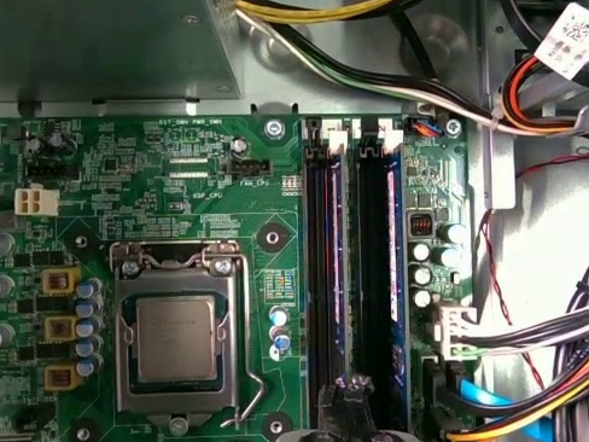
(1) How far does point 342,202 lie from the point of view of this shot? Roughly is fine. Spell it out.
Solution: One hundred eighty-eight millimetres.
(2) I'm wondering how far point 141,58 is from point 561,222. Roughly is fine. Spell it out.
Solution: One hundred eighty-four millimetres.
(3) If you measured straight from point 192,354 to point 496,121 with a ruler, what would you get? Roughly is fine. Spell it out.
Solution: One hundred forty-seven millimetres.
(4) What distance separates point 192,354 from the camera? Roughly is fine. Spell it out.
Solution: One hundred eighty-four millimetres.
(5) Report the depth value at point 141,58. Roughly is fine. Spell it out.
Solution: One hundred fifty-four millimetres.
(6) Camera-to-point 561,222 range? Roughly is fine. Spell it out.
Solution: Two hundred eight millimetres.
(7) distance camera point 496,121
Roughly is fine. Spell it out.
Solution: One hundred eighty millimetres.
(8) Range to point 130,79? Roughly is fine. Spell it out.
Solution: One hundred seventy-five millimetres.
